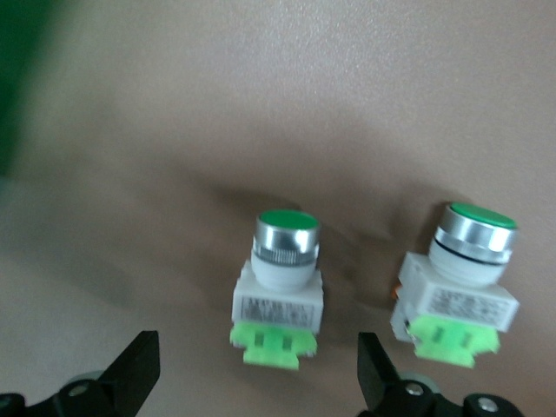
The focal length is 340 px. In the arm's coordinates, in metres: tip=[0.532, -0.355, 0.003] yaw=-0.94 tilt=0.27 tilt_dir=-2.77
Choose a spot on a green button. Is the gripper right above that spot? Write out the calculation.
Green button: pixel (472, 212)
Spot straight below the gripper: (259, 339)
Offset right in the image ≈ 0.088 m
Offset up in the image ≈ 0.068 m
Image right, in the arm's axes = (cos(yaw), sin(yaw)) = (cos(-0.94), sin(-0.94)) = (0.590, -0.808)
Image up, in the arm's axes = (-sin(yaw), cos(yaw)) = (0.808, 0.590)
Move = offset right · image right + offset up · image up = 0.088 · (0.590, -0.808) + 0.068 · (0.808, 0.590) = (0.107, -0.031) m
New position = tip + move = (0.532, -0.355) + (0.107, -0.031) = (0.639, -0.386) m
Distance to move = √(0.107² + (-0.031)²) = 0.111 m
Lined up (within 0.02 m)? 0.111 ≥ 0.02, so no
